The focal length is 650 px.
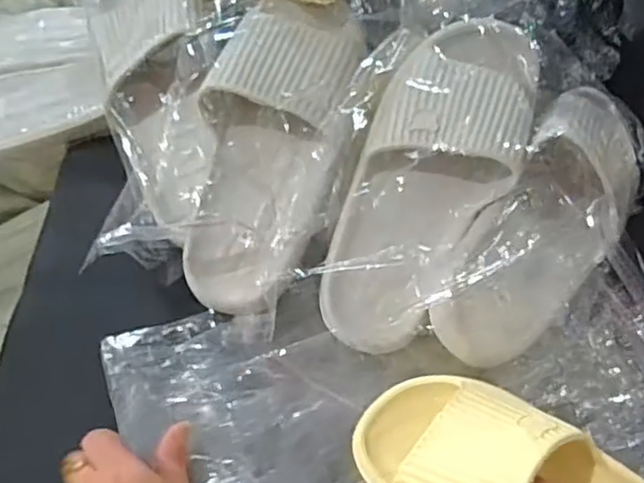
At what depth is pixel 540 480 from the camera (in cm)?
35.5

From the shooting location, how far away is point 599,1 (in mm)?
603

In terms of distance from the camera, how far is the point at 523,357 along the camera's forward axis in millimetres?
446

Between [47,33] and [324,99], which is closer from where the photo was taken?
[324,99]

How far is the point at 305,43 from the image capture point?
53.7cm

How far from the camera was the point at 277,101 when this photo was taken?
508 millimetres

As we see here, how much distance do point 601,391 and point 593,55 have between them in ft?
1.12

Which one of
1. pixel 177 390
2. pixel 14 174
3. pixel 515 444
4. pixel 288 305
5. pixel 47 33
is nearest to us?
pixel 515 444

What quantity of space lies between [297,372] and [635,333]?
0.24 m

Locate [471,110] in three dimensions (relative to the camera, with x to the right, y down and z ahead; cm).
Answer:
(11.3, -9.7, 48.1)

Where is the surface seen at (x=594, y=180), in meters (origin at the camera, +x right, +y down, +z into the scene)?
(0.203, -0.045, 0.465)

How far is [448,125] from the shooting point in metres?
0.48

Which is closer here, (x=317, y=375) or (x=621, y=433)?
(x=621, y=433)

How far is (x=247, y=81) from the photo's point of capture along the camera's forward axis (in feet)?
1.69

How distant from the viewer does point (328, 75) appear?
1.715 ft

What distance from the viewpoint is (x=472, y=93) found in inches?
19.03

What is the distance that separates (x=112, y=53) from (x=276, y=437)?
1.175 ft

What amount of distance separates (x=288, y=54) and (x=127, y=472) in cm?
32.8

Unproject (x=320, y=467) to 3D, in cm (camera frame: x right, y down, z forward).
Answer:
(0.0, 15.0, 43.1)

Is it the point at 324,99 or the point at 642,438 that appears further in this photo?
the point at 324,99

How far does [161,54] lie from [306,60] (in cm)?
12.3

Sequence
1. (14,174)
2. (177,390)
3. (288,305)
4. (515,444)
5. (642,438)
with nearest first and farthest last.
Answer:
1. (515,444)
2. (642,438)
3. (177,390)
4. (288,305)
5. (14,174)

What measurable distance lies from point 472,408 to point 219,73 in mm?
311
